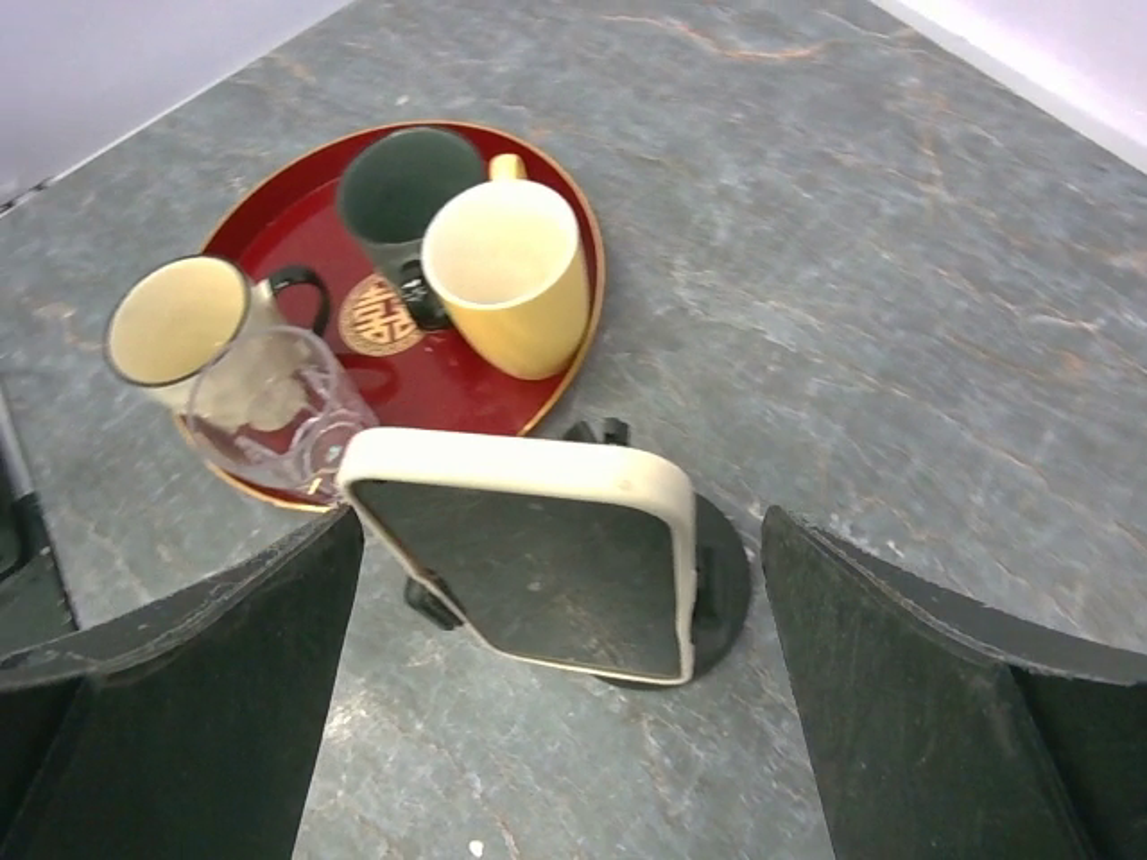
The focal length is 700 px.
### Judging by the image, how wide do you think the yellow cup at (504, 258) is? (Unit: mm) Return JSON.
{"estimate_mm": 104}

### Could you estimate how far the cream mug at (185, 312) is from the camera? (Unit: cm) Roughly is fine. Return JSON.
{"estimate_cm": 42}

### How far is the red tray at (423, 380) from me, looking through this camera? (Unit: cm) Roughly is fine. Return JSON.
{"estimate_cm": 46}

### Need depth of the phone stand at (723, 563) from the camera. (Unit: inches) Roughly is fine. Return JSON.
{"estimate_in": 15}

